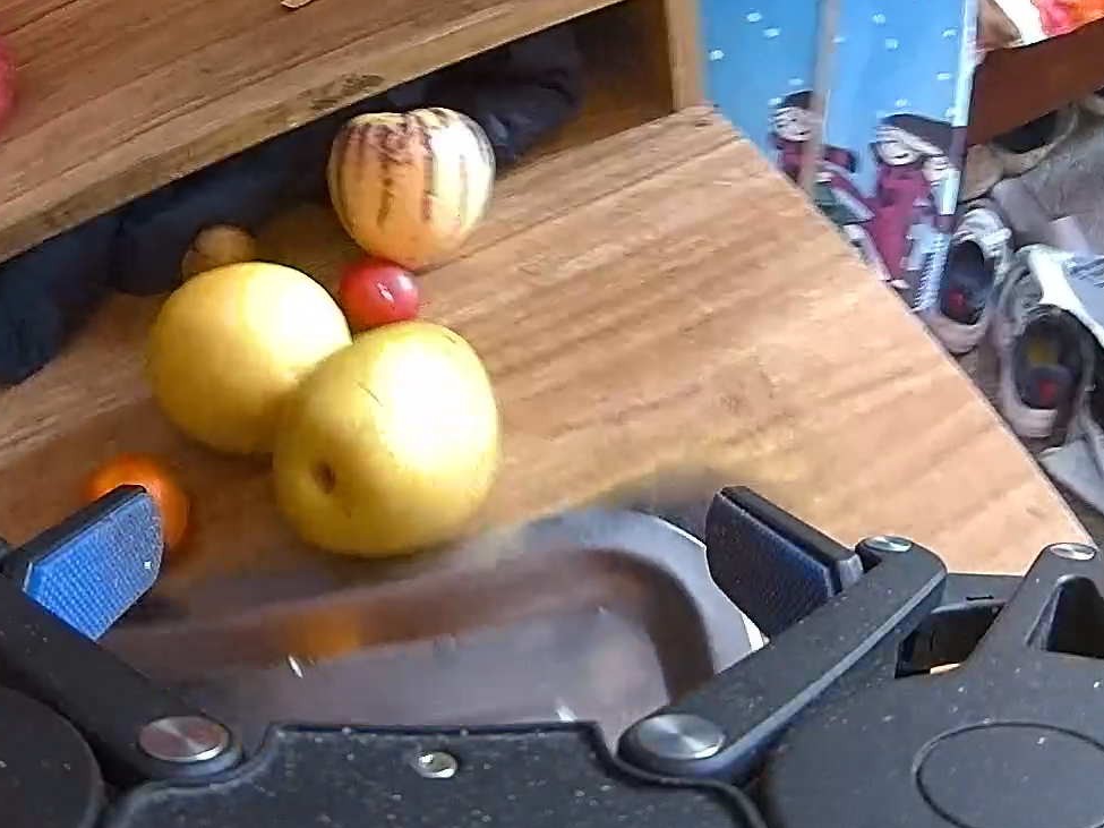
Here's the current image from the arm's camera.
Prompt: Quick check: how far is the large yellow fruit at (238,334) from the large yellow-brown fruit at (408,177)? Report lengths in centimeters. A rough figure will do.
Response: Straight line: 7 cm.

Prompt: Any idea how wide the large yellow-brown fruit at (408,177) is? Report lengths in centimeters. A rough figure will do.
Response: Probably around 5 cm.

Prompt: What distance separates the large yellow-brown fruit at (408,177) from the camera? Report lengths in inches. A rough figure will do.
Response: It's 10 in away.

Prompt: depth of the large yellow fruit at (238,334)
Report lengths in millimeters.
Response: 223 mm, roughly.

